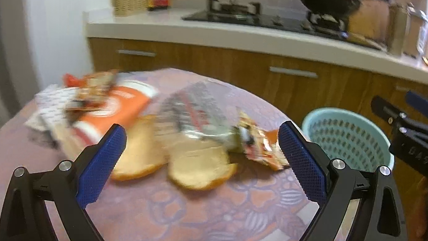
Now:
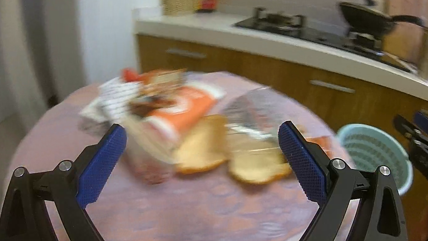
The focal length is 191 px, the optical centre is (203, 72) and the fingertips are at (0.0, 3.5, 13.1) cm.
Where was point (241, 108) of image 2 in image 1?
[176, 105]
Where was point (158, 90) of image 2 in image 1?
[92, 93]
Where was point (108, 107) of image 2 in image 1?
[46, 115]
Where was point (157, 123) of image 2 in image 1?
[83, 128]
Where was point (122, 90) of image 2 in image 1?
[60, 96]
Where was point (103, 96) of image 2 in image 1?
[42, 104]
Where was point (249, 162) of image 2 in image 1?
[189, 164]
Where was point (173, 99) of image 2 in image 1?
[102, 101]
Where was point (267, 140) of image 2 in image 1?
[208, 139]
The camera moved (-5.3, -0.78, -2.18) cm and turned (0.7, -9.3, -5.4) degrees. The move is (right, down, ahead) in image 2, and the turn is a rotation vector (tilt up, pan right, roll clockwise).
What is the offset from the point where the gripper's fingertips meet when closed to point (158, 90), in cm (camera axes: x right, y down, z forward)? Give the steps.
Match in image 1: (92, 93)
Lens distortion: too large to triangulate
Estimated depth ≈ 27.0 cm
Right of the camera ≈ -6.4 cm
Down from the camera ≈ 2.7 cm
From the fingertips = (right, down, depth) − fingertips = (-6.4, 2.7, 27.0) − (0.0, 3.5, 13.1) = (-6.4, -0.8, 13.9) cm
Would closing now pinch that exact spot? no
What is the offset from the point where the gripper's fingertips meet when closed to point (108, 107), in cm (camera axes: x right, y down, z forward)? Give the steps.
Match in image 1: (46, 115)
Lens distortion: too large to triangulate
Estimated depth ≈ 24.3 cm
Right of the camera ≈ -13.3 cm
Down from the camera ≈ 5.0 cm
From the fingertips = (right, down, depth) − fingertips = (-13.3, 5.0, 24.3) − (0.0, 3.5, 13.1) = (-13.3, 1.5, 11.2) cm
Would closing now pinch that exact spot? no
